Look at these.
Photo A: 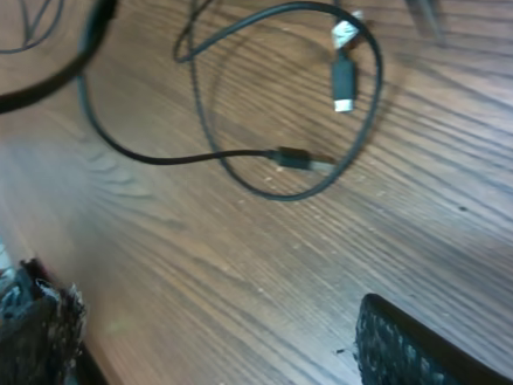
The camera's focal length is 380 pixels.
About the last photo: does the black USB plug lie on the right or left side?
right

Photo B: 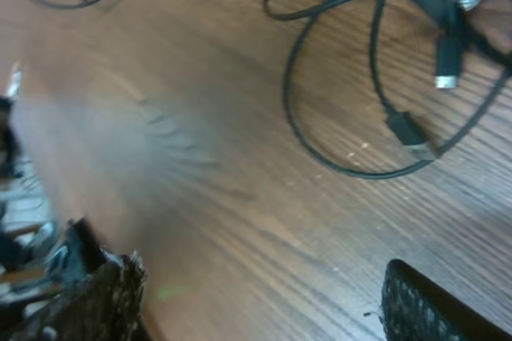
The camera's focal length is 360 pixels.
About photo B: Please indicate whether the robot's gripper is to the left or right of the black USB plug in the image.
left

